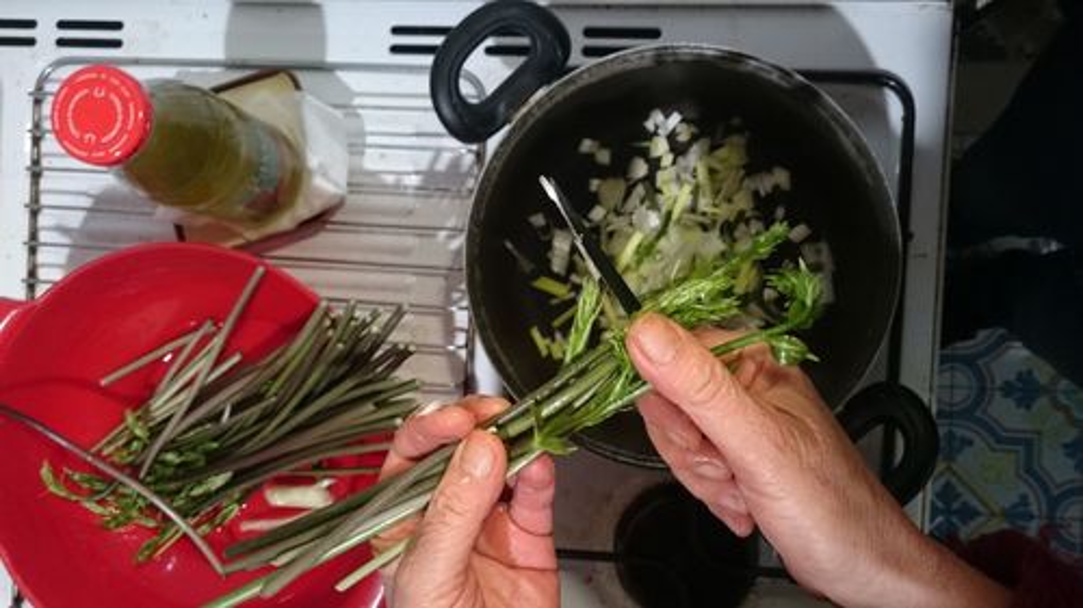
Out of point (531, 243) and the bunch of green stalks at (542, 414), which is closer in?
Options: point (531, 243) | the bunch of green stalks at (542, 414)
the bunch of green stalks at (542, 414)

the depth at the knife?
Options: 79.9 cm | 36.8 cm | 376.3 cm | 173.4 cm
79.9 cm

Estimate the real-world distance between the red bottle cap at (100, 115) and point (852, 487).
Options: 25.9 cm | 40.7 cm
40.7 cm

